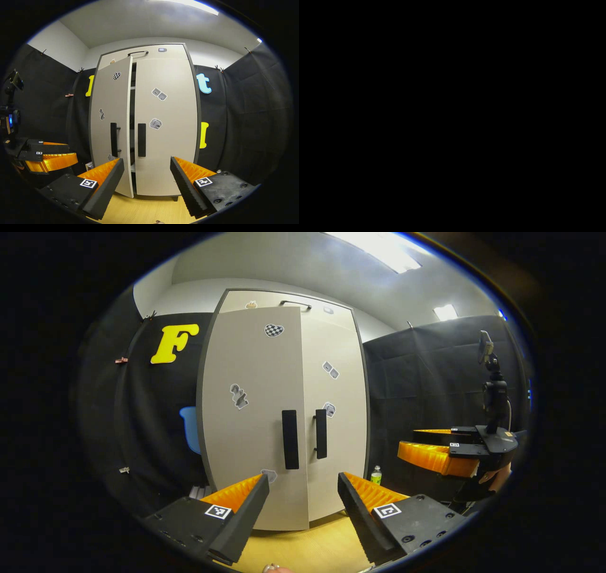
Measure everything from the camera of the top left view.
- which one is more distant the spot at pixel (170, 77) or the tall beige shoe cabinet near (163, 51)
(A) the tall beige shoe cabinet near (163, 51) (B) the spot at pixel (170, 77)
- A
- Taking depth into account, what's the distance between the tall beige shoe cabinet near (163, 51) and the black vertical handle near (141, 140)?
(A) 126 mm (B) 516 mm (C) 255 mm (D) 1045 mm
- B
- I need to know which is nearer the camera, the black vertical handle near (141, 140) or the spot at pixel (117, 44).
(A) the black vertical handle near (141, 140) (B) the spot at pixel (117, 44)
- A
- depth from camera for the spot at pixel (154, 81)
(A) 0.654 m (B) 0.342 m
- B
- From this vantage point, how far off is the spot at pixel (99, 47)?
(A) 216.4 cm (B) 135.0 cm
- B
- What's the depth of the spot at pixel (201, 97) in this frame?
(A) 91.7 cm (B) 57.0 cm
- A
